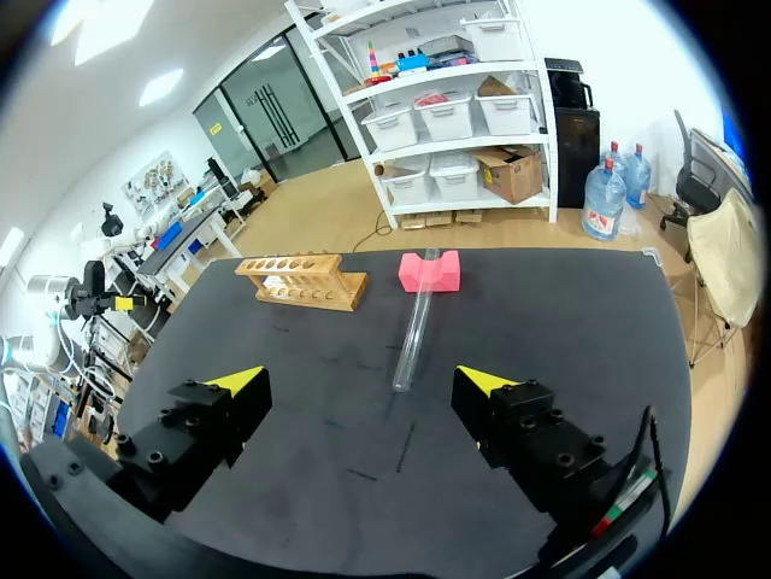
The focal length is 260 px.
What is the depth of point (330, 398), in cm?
29.5
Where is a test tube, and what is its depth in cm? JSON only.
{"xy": [411, 350], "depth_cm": 30.0}
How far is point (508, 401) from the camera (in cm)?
6.4
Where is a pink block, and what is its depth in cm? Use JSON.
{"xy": [442, 272], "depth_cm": 32.3}
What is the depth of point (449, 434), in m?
0.22
